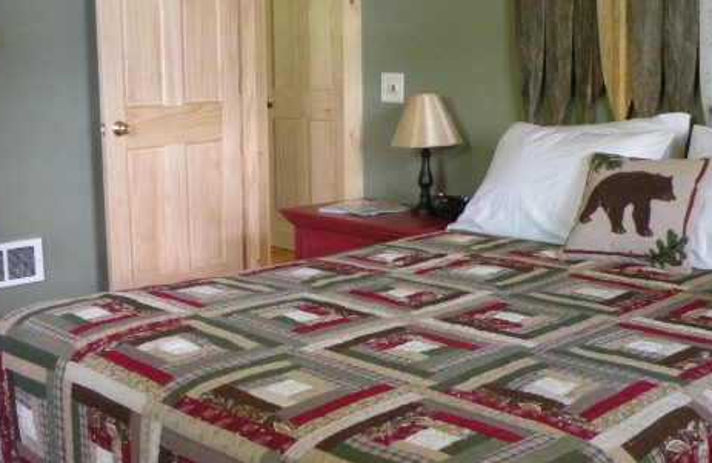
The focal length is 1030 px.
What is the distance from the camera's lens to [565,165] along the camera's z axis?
10.3ft

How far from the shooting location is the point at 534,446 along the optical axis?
1.58 meters

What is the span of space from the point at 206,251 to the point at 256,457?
10.5ft

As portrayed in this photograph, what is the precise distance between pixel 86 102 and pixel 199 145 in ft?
1.76

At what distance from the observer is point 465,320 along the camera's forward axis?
2.30 metres

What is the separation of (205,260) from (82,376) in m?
2.72

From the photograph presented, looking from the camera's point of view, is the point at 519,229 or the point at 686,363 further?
the point at 519,229

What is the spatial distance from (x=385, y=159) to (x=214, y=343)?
7.40 feet

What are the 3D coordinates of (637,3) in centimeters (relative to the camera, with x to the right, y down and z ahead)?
(90, -73, 333)

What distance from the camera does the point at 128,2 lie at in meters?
4.33

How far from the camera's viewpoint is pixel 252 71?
15.9 ft

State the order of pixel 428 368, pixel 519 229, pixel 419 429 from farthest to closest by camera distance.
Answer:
pixel 519 229 → pixel 428 368 → pixel 419 429

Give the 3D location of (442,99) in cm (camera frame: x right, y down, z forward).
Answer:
(33, -51, 400)

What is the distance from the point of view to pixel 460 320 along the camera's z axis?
7.56 feet

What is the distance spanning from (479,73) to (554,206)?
37.0 inches

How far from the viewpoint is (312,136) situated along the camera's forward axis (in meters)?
5.86

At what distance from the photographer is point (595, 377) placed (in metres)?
1.90

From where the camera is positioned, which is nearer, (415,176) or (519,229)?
(519,229)

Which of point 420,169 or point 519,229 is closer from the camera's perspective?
point 519,229

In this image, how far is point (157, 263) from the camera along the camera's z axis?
4.62 m

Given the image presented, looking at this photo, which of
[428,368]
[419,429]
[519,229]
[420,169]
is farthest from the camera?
[420,169]

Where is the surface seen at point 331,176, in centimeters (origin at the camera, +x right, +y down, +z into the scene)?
(-14, -31, 582)

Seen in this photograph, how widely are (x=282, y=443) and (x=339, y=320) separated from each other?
68 centimetres
